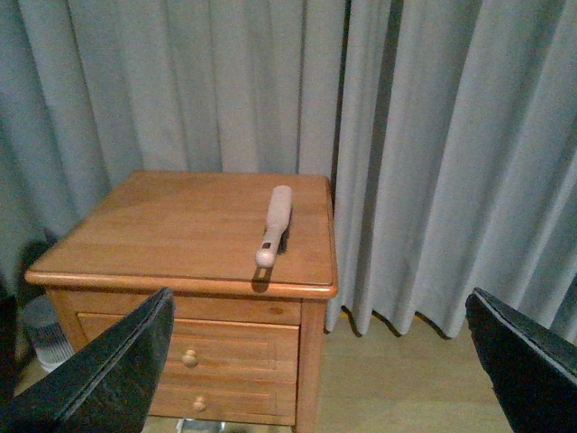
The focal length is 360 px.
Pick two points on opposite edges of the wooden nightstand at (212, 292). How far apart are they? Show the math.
Real size ≈ 46.2 cm
Endpoints: (28, 269), (325, 306)
Size in pixels = sqrt((325 - 28)^2 + (306 - 269)^2) = 299 px
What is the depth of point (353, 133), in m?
0.759
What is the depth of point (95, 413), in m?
0.066
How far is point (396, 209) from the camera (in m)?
0.900
